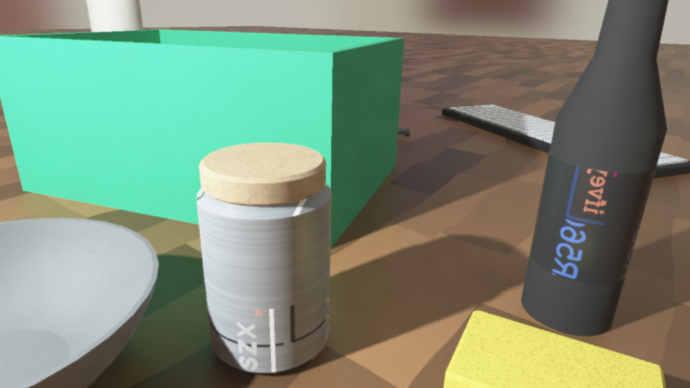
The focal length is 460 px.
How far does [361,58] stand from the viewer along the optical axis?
419 mm

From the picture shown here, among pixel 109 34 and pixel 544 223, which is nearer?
pixel 544 223

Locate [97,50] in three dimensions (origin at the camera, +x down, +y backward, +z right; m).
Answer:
(-0.133, -0.419, -0.230)

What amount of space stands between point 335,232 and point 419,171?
23.8cm

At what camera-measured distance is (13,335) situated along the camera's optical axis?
0.941 feet

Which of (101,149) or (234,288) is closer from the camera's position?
(234,288)

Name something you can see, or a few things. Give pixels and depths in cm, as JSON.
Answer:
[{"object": "jar", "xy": [265, 254], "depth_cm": 23.4}, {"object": "sponge", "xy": [548, 383], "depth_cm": 22.8}, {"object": "bottle", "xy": [603, 157], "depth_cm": 26.7}]

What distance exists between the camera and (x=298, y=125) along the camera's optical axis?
0.378m

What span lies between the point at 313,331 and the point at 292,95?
0.192m

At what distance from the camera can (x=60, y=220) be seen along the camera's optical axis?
0.322 meters

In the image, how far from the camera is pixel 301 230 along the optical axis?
0.237m

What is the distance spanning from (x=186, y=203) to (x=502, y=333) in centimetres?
31.5

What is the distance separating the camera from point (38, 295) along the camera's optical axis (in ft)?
1.018

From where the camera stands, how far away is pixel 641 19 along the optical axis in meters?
0.251

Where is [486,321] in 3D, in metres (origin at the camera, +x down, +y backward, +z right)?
(0.075, -0.272, 0.083)

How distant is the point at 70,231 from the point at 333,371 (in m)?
0.210

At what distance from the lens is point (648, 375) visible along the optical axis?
0.771 ft
